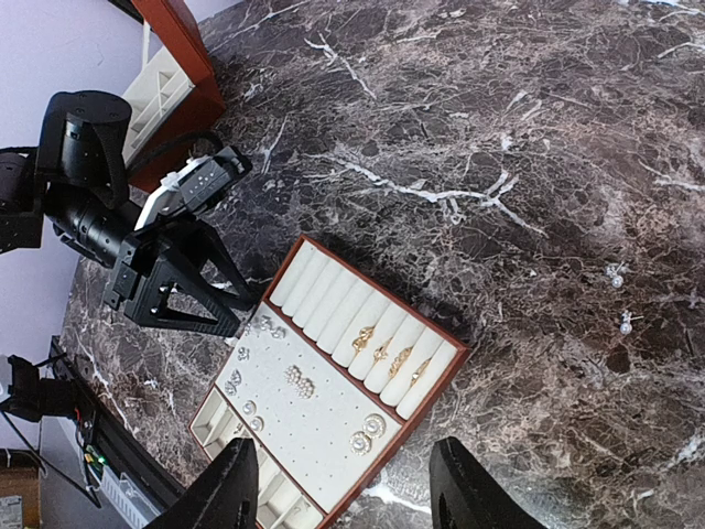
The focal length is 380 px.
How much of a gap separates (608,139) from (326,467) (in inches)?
11.82

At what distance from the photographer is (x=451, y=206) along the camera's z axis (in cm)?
26.1

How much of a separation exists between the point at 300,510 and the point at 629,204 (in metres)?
0.309

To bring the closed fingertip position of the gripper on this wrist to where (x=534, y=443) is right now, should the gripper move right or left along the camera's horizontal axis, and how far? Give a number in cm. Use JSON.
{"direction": "right", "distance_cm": 11.6}

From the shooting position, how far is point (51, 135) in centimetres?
20.4

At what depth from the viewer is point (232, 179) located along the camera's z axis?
25.2 cm

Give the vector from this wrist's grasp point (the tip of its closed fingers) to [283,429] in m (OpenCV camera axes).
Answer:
(-0.044, 0.069, 0.164)

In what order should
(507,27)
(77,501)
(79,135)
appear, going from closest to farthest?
1. (79,135)
2. (507,27)
3. (77,501)

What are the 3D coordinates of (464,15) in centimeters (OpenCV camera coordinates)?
(11.7, -24.0, 29.7)

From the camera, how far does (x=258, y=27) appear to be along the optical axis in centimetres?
48.1

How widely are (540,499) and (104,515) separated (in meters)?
0.562

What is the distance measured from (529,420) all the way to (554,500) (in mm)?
56

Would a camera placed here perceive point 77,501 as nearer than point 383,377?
No

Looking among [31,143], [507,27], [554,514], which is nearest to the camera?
[554,514]

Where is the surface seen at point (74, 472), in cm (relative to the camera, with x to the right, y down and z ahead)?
(-45.8, 35.3, 46.4)

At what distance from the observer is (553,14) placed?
24.9 centimetres

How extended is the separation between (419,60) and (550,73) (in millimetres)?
122

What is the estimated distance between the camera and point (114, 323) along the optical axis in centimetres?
47.1

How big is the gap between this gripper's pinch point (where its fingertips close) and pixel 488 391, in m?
0.155

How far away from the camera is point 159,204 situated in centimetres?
25.1

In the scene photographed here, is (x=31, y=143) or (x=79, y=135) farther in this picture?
(x=31, y=143)

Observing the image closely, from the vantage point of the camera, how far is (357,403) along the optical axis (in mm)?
235

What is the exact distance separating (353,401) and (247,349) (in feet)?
0.335

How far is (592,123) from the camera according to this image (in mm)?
217

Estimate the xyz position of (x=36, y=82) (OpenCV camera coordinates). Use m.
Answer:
(-0.592, -0.354, 0.504)

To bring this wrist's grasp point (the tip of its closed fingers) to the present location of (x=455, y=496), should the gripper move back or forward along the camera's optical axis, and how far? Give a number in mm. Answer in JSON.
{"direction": "back", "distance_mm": 20}
